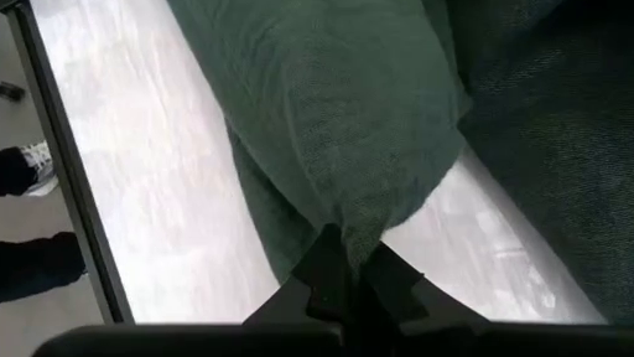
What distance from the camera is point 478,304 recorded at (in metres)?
0.202

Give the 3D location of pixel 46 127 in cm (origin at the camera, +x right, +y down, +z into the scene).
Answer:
(-17.1, -3.2, 24.4)

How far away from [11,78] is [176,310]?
1.347 meters

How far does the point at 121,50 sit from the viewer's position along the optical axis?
23.8 centimetres

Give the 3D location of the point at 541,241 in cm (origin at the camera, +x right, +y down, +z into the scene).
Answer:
(10.9, 3.0, 19.8)

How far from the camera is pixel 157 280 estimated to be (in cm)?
22.5

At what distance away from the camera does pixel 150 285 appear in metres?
0.225

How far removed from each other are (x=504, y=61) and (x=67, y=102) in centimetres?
24.2

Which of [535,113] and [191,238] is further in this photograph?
[191,238]

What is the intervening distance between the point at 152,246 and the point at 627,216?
223 mm

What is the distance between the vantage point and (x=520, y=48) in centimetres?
15.8

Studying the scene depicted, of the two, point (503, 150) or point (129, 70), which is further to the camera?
point (129, 70)

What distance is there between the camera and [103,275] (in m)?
0.230

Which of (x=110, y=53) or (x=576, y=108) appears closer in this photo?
(x=576, y=108)

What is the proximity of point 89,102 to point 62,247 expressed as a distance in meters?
0.862

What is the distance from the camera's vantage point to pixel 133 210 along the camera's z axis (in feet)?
0.754

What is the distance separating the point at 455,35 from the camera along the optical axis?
0.169 metres

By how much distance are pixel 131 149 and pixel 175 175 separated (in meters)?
0.032

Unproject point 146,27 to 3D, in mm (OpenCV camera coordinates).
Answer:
(-103, -91, 237)

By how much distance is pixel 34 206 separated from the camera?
3.593 feet

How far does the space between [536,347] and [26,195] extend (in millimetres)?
1241
